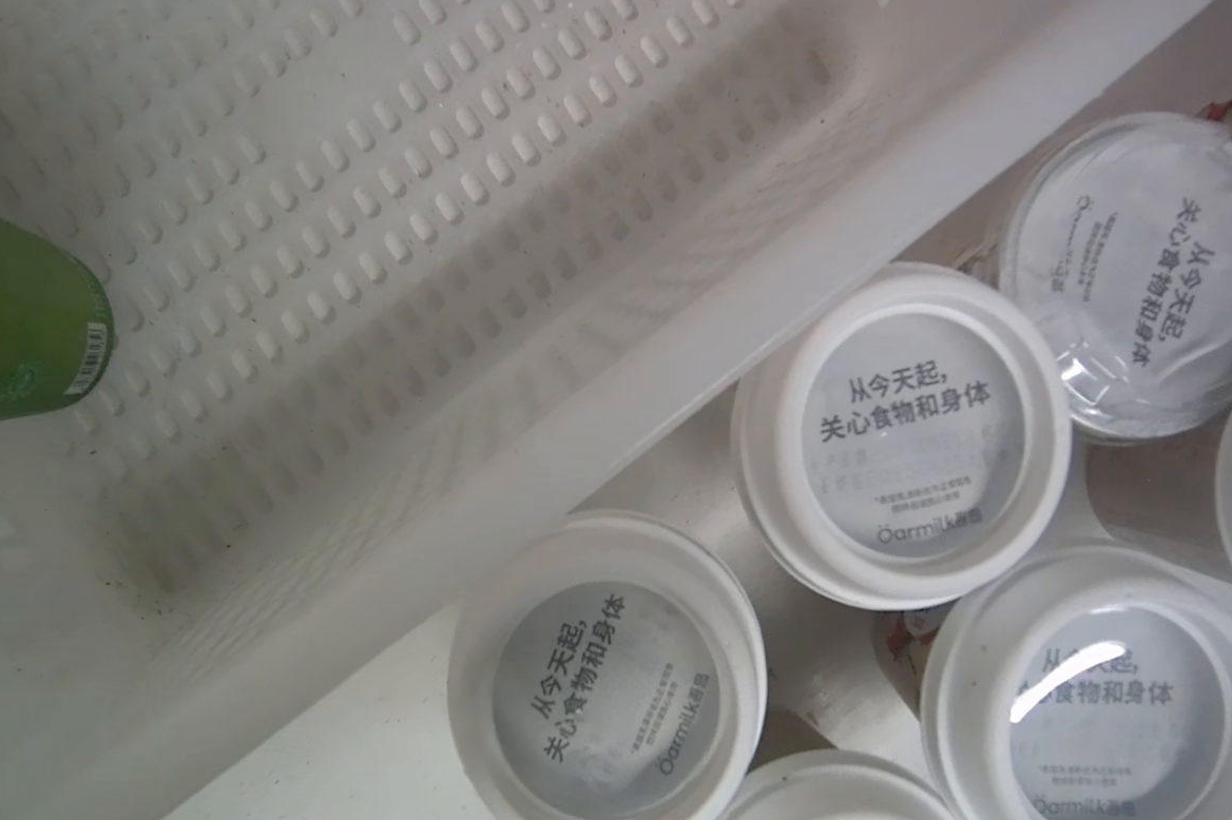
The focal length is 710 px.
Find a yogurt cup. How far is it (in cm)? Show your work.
Position in the image: (610, 667)
Endpoints: (480, 795), (741, 589)
Span in pixels = √((741 − 480)² + (795 − 589)²) = 333 px
Real span ≈ 6.9 cm
Distance = focal length × real span / span in pixels = 710 × 6.9 / 333 = 14.7 cm
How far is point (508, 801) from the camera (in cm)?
14.9
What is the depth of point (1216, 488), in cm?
16.5
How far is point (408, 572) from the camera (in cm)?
11.9
